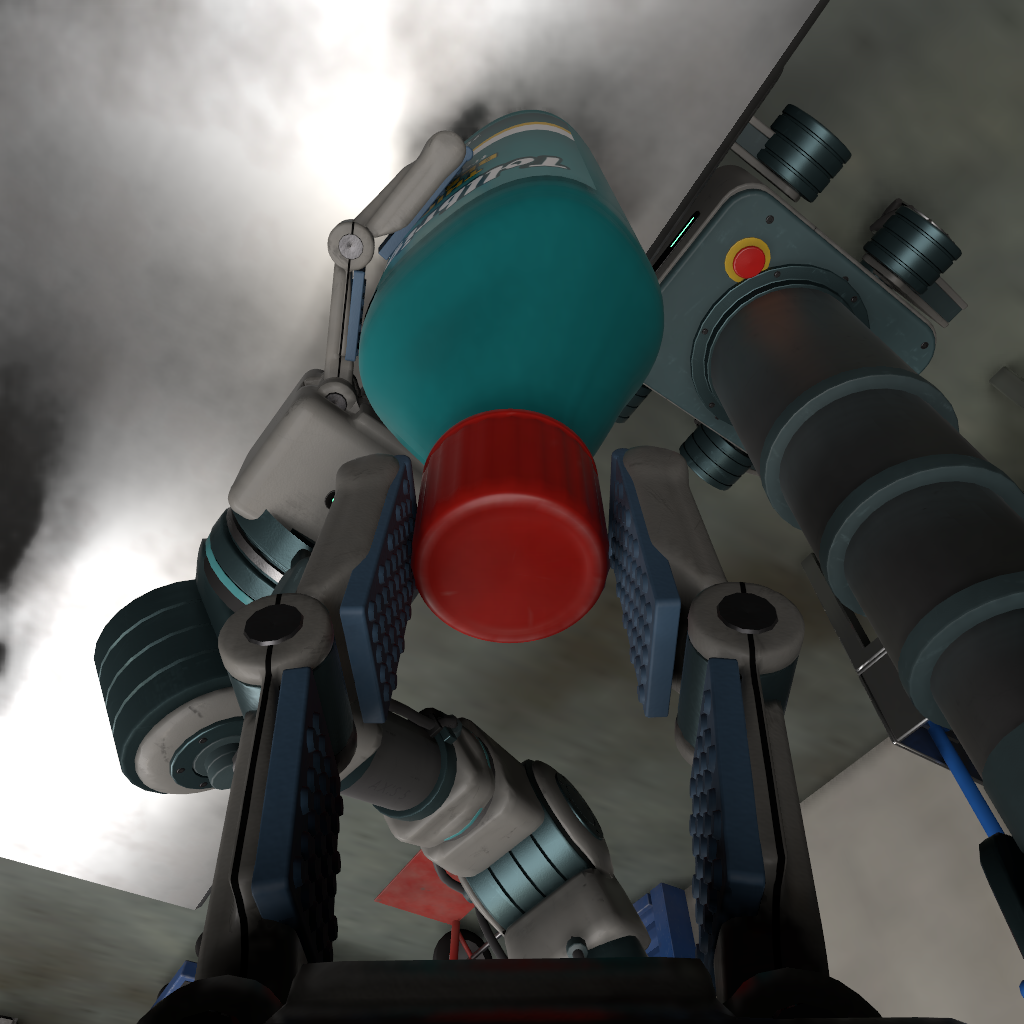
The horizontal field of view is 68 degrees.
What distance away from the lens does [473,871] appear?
48.5 cm

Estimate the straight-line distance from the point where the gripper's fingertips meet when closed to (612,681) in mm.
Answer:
1653

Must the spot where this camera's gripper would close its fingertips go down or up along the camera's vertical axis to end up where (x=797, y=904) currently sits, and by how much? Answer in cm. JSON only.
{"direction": "down", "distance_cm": 3.3}

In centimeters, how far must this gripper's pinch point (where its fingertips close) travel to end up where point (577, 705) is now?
170.3

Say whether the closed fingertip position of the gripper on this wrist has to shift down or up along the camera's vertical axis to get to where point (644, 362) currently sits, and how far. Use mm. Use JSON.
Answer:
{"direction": "up", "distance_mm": 45}

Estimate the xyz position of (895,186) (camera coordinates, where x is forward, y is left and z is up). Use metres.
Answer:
(1.135, -0.573, 0.486)

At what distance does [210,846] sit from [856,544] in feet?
1.860

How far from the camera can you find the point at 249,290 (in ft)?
1.218

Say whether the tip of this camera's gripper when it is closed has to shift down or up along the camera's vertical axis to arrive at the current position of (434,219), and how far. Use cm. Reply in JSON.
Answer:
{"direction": "up", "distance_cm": 9.2}

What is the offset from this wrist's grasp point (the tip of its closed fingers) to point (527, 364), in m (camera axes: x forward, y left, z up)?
(0.023, -0.003, 0.037)

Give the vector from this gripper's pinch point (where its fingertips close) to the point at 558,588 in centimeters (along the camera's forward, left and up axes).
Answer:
(-0.3, -0.8, -0.7)

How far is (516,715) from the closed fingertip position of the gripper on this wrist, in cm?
172.2

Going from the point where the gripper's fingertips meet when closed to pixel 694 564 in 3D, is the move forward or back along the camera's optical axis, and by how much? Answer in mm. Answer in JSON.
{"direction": "back", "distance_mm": 26}

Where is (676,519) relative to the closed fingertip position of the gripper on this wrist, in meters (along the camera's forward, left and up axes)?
(-0.016, -0.026, 0.005)

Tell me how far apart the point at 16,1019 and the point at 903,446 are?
3.448m

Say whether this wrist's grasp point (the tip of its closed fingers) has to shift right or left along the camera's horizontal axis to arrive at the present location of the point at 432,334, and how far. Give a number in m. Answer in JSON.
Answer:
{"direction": "left", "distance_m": 0.019}

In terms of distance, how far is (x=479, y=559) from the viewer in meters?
0.129

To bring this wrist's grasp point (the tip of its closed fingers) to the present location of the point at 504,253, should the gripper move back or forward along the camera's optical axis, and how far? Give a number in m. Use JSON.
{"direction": "forward", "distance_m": 0.043}

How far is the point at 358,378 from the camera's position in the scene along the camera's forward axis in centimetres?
39.8

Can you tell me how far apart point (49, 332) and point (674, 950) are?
2.194 metres
